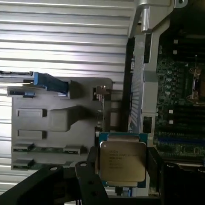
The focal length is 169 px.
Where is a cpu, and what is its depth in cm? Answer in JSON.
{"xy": [122, 164], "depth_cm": 14.2}
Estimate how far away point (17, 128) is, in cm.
36.5
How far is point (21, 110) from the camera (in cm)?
35.6
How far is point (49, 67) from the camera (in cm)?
36.8
